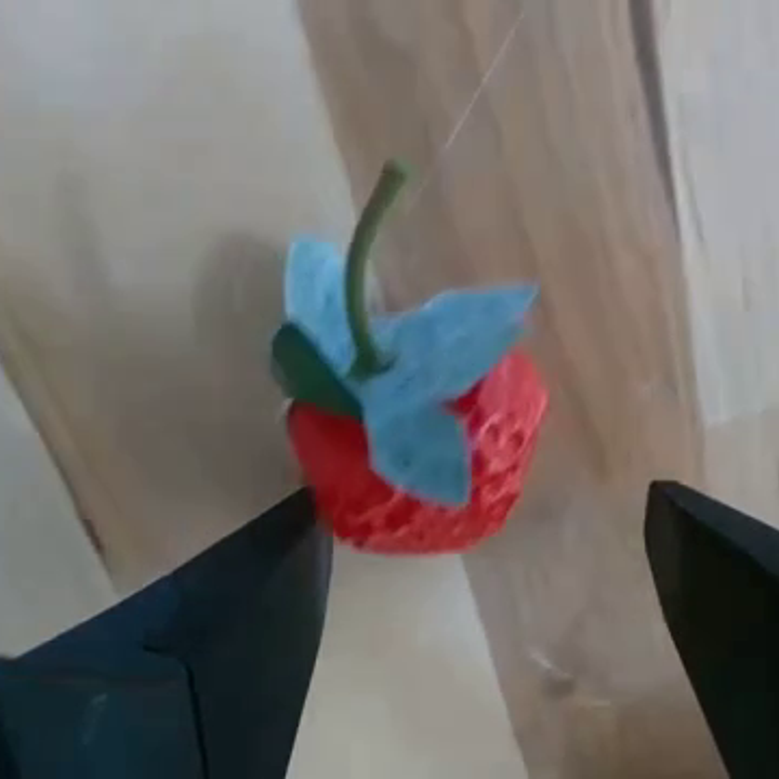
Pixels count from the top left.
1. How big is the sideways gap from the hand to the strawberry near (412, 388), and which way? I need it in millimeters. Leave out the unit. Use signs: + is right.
-12
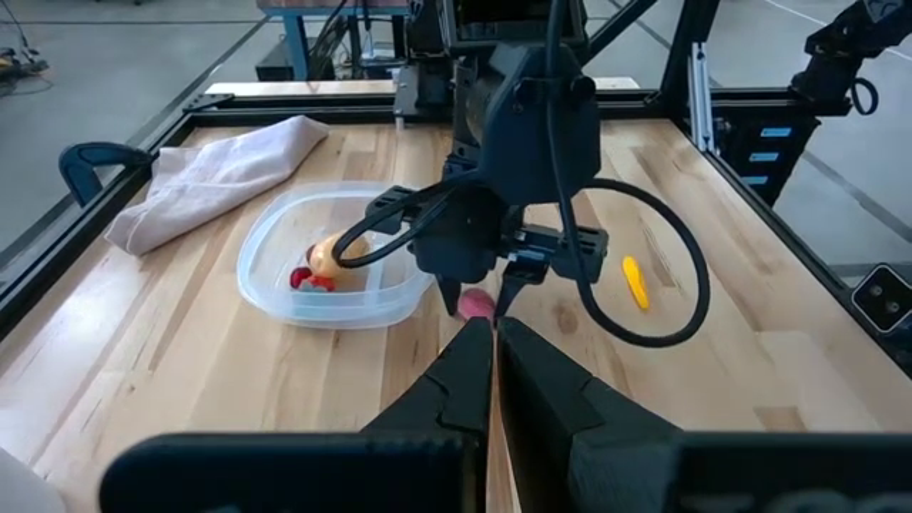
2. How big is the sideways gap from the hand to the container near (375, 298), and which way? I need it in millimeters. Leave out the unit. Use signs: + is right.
-81
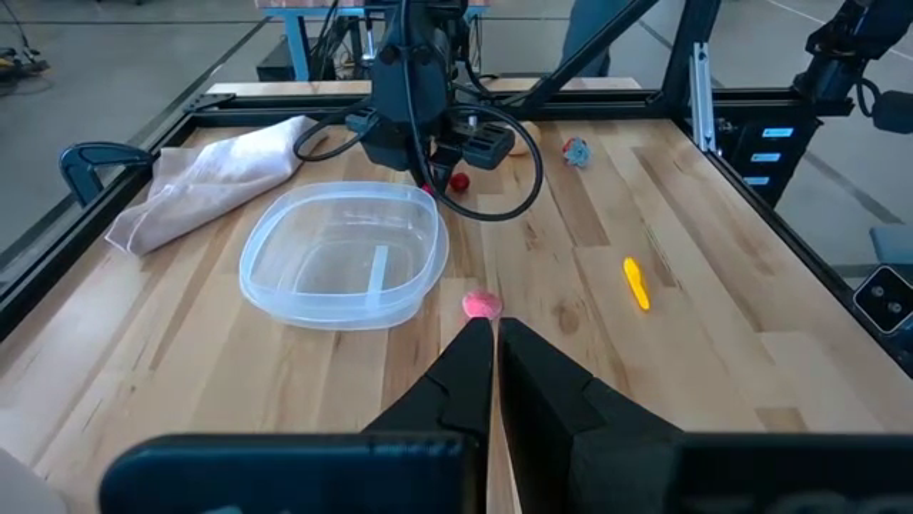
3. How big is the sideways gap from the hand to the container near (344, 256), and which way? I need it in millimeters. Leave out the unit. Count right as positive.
-127
